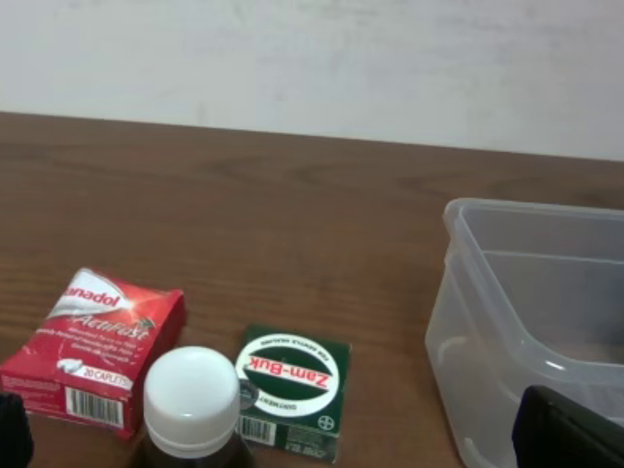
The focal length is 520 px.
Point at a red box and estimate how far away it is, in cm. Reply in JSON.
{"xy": [75, 373], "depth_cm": 25.4}
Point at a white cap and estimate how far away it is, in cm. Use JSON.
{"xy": [190, 386], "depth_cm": 15.9}
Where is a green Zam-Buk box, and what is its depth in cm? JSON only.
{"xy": [293, 366], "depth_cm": 27.9}
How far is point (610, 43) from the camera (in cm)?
54.7
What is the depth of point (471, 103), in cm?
58.7
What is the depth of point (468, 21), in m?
0.54
